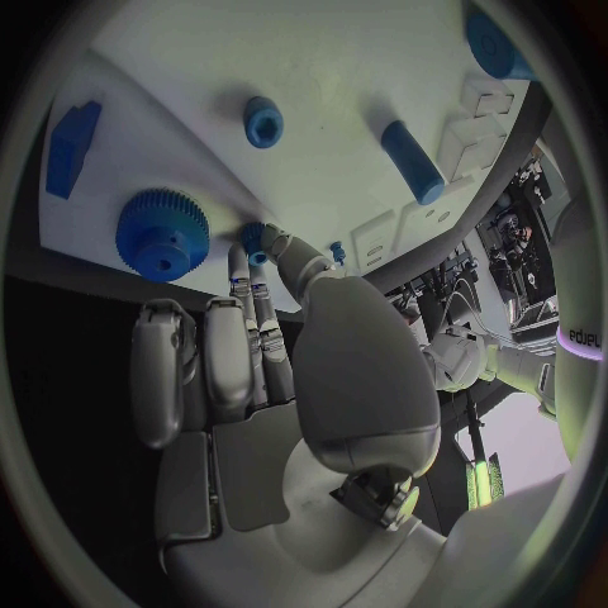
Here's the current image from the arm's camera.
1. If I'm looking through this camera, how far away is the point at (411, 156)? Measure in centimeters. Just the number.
6.1
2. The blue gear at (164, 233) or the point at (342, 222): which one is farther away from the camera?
point at (342, 222)
